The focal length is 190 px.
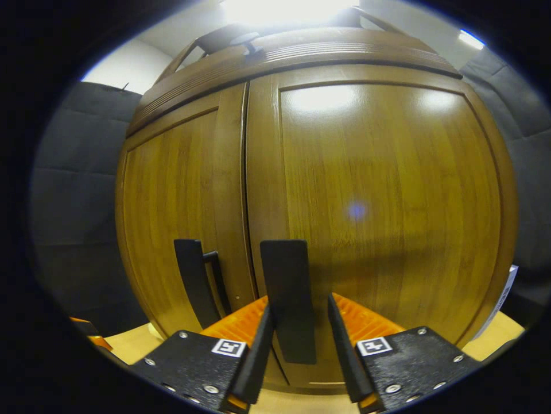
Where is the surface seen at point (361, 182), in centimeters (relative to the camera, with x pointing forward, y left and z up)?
(12.4, -6.3, 2.1)

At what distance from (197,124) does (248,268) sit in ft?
0.608

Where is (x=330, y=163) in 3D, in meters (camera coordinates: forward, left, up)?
(0.133, -0.041, 0.039)

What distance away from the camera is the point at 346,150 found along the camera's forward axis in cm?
12.9

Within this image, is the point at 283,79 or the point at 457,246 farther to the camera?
the point at 283,79

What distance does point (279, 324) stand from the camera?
107mm

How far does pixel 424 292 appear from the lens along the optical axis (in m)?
0.101

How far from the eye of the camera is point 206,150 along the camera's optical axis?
17.3 centimetres

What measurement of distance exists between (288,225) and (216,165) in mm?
95

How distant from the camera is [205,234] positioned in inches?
6.77

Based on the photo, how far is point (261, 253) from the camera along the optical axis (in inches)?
4.40

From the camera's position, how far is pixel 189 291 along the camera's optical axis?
0.461ft

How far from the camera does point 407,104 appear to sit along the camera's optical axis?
109 mm

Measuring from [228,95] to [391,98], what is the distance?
172 mm

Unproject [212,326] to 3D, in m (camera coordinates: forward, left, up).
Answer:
(0.085, 0.042, -0.081)

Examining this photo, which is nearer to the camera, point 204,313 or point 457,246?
point 457,246

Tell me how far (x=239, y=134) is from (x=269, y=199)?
0.262ft

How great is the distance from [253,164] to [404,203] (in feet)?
0.420

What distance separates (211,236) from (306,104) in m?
0.165

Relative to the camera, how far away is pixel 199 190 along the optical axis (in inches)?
6.88

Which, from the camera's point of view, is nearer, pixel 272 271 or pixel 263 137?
pixel 272 271
